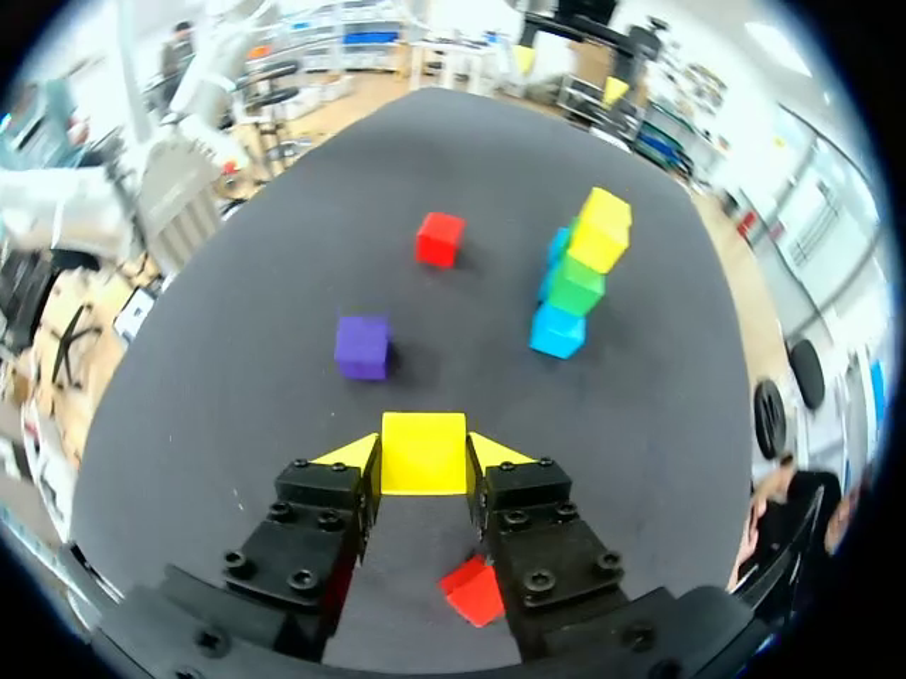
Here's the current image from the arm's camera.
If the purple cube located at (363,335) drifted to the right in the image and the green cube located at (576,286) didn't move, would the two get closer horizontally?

Yes

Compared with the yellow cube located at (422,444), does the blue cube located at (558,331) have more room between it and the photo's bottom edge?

Yes

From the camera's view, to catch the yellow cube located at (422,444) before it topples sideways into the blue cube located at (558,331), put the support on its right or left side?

Right

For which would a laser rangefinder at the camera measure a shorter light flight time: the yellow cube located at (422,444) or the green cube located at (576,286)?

The yellow cube

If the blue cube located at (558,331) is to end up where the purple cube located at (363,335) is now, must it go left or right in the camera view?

Left

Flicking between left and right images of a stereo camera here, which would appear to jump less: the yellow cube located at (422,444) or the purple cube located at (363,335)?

The purple cube

